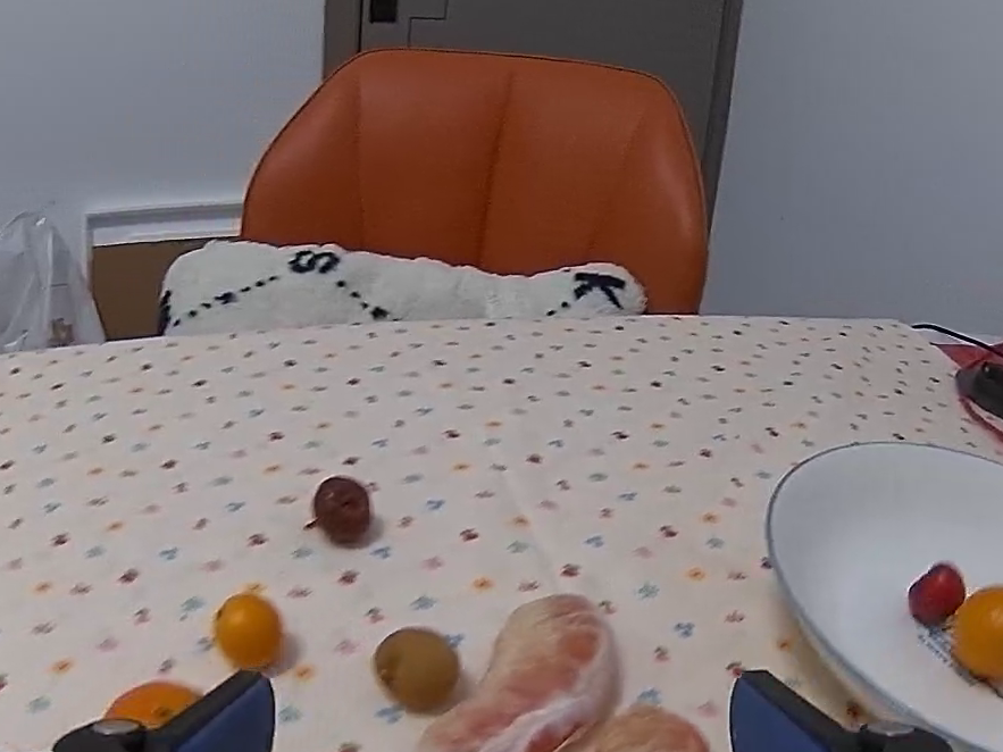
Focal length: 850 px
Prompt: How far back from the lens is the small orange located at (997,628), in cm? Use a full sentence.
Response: The distance from the camera to the small orange located at (997,628) is 26.4 centimetres.

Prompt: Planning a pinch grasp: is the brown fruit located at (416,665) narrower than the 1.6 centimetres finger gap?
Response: no

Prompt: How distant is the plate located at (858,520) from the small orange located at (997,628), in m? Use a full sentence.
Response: A straight line from the small orange located at (997,628) to the plate located at (858,520) would be 0.093 metres long.

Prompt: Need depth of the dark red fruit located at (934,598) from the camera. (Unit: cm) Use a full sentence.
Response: Looking through the camera, the dark red fruit located at (934,598) is about 30.0 centimetres away.

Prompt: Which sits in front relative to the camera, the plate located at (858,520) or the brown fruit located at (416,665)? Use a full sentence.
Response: The plate located at (858,520) and the brown fruit located at (416,665) differ in depth, and the closer of them is the brown fruit.

